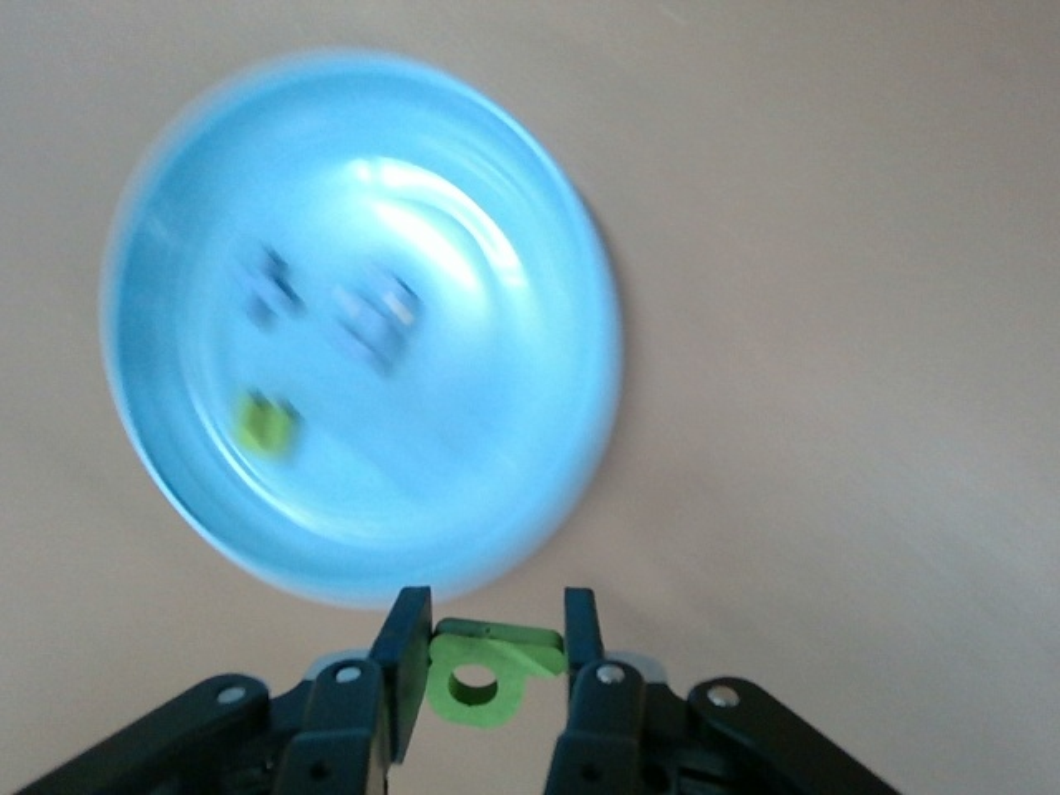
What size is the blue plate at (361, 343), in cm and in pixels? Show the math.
Actual span ≈ 20.0 cm
Opposite edges: (332, 55), (389, 598)
Span in pixels = √((389 − 332)² + (598 − 55)²) = 546 px
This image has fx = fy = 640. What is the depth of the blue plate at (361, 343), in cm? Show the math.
Depth = focal length × actual span / span in pixels = 640 × 20.0 / 546 = 23.4 cm
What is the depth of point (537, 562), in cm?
25.9
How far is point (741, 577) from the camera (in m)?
0.247
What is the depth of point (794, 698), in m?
0.249
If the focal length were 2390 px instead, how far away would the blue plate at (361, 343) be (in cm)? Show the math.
Depth = focal length × actual span / span in pixels = 2390 × 20.0 / 546 = 87.5 cm
